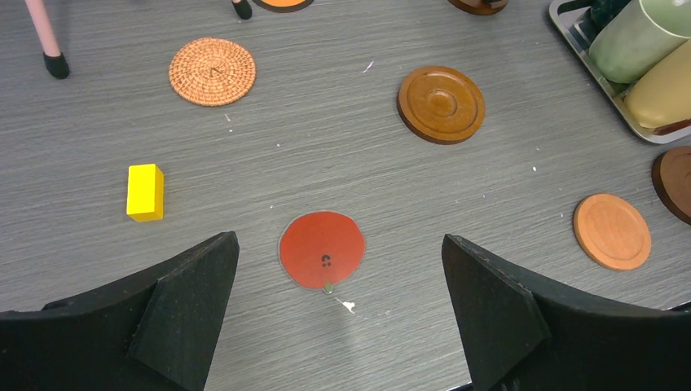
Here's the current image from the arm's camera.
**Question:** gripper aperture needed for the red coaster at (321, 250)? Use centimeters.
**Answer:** 8.5cm

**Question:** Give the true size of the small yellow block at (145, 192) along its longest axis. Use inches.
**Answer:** 2.2in

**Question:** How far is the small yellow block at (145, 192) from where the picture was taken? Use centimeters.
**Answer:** 33.3cm

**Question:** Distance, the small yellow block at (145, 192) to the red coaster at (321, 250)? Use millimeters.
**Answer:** 178mm

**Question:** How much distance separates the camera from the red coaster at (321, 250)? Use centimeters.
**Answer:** 35.7cm

